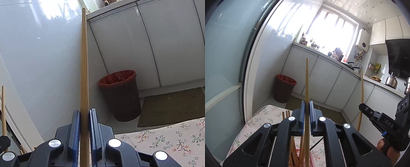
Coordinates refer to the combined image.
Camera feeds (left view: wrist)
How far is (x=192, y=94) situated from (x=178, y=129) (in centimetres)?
72.0

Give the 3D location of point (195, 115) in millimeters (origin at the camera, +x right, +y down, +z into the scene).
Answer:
(576, 196, 772)

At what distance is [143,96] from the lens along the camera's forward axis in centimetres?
120.3

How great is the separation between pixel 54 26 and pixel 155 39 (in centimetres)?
67.1

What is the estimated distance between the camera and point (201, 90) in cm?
95.5

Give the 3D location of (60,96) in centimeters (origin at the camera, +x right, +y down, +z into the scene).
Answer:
(-20.9, 6.4, 72.3)

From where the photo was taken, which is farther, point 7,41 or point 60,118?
point 60,118

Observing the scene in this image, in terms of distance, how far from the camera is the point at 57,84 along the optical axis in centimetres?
71.4

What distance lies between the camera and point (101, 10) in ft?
3.298

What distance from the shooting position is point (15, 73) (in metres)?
0.517

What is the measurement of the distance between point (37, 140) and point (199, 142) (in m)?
0.492

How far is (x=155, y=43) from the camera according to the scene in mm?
980

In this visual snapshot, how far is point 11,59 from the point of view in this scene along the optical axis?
0.504m

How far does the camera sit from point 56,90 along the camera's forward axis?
2.327ft

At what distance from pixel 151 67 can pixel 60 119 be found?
0.733 metres

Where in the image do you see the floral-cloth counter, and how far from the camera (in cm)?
[197,150], 31.4 cm

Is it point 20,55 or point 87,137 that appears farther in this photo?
point 20,55
